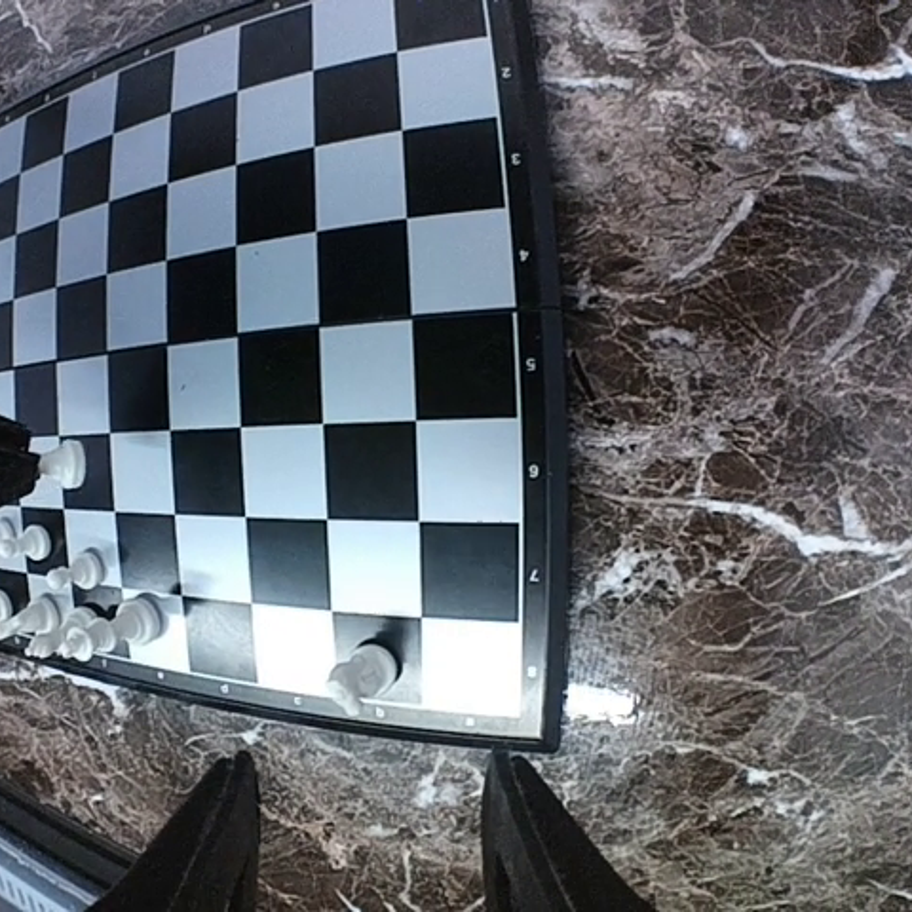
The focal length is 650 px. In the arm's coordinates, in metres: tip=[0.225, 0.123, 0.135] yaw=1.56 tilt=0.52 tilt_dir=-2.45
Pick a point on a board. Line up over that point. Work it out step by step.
Board: at (265, 276)
Where the gripper would land: (494, 605)
Offset right in the picture ~ -0.079 m
Offset up in the picture ~ 0.107 m
Picture right, in the arm's axes = (cos(yaw), sin(yaw)) = (cos(1.56), sin(1.56)) = (0.011, 1.000)
Picture up, in the arm's axes = (-sin(yaw), cos(yaw)) = (-1.000, 0.011)
Move = offset right * picture right + offset up * picture up = -0.079 * (0.011, 1.000) + 0.107 * (-1.000, 0.011) = (-0.108, -0.078) m
Target = tip + move = (0.225, 0.123) + (-0.108, -0.078) = (0.117, 0.045) m
Length of the move = sqrt((-0.108)**2 + (-0.078)**2) = 0.133 m
Lined up to begin with (within 0.02 m)? 0.133 >= 0.02, so no
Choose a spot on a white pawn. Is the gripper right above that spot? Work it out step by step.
White pawn: at (40, 616)
Where the gripper would land: (494, 605)
Offset right in the picture ~ -0.195 m
Offset up in the picture ~ -0.027 m
Picture right, in the arm's axes = (cos(yaw), sin(yaw)) = (cos(1.56), sin(1.56)) = (0.011, 1.000)
Picture up, in the arm's axes = (-sin(yaw), cos(yaw)) = (-1.000, 0.011)
Move = offset right * picture right + offset up * picture up = -0.195 * (0.011, 1.000) + (-0.027) * (-1.000, 0.011) = (0.025, -0.195) m
Target = tip + move = (0.225, 0.123) + (0.025, -0.195) = (0.250, -0.072) m
Length of the move = sqrt(0.025**2 + (-0.195)**2) = 0.197 m
Lined up (within 0.02 m)? 0.197 >= 0.02, so no
